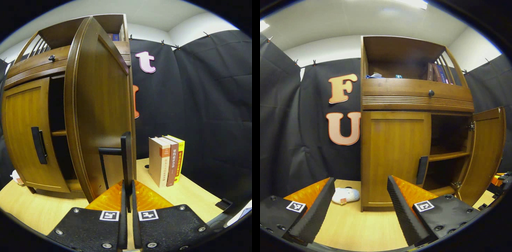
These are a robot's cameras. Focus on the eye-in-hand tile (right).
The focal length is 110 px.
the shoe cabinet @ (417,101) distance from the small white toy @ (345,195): 69.0cm
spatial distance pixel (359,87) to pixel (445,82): 71.6cm
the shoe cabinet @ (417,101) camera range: 44.4cm
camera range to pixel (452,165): 61.5cm
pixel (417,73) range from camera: 87.0cm
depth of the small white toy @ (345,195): 52.0cm
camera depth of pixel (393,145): 43.6cm
